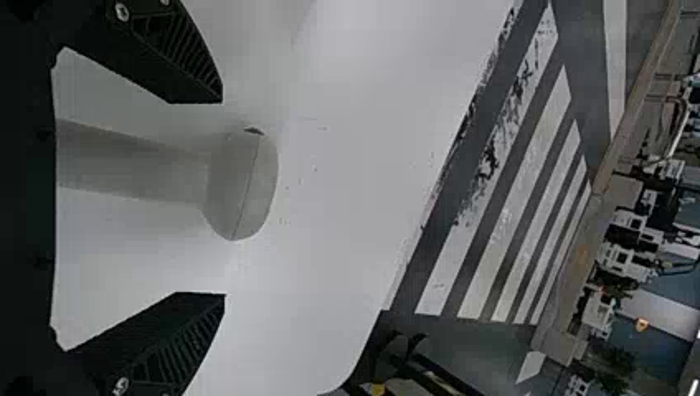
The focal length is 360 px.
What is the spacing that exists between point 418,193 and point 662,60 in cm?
743.0

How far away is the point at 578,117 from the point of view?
372.7 cm

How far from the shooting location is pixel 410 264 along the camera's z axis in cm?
204.4

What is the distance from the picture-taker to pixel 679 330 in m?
10.29

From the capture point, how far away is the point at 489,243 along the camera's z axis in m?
2.88

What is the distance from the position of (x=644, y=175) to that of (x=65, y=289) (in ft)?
26.10

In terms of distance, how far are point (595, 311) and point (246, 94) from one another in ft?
29.19

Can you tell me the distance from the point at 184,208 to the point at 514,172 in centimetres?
292.1

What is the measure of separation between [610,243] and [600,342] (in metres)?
5.70

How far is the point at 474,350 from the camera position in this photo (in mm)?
3422

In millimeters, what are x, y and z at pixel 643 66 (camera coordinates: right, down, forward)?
(4365, -1974, 5399)

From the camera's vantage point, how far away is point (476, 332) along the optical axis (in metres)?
3.32

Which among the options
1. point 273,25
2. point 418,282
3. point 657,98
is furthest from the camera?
point 657,98

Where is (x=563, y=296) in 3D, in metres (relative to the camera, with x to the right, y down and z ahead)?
(3.378, 1.621, 5.780)

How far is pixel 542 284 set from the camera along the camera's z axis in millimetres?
4824

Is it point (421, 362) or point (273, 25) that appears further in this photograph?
point (421, 362)

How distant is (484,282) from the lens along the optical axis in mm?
3073

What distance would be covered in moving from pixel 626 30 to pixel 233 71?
5339 millimetres

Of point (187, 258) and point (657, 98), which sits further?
point (657, 98)

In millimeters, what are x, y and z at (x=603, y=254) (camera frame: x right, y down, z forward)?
(5143, 1215, 7383)

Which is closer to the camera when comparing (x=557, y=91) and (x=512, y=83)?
(x=512, y=83)

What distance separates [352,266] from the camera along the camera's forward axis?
39.9cm

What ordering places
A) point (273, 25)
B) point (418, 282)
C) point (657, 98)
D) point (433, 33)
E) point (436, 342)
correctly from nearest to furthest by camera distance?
point (273, 25)
point (433, 33)
point (418, 282)
point (436, 342)
point (657, 98)
